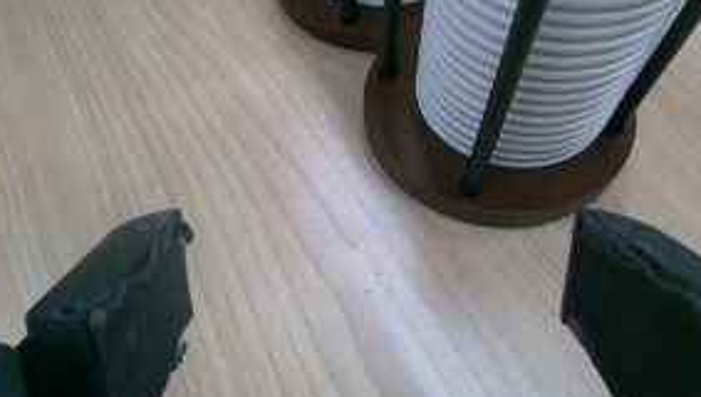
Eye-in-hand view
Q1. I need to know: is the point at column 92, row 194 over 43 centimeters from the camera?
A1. no

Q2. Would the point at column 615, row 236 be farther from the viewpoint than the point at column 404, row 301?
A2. no

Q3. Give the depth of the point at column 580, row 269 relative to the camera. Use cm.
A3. Around 9.4 centimeters.

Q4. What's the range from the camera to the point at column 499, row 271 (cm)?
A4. Roughly 19.4 centimeters from the viewpoint.

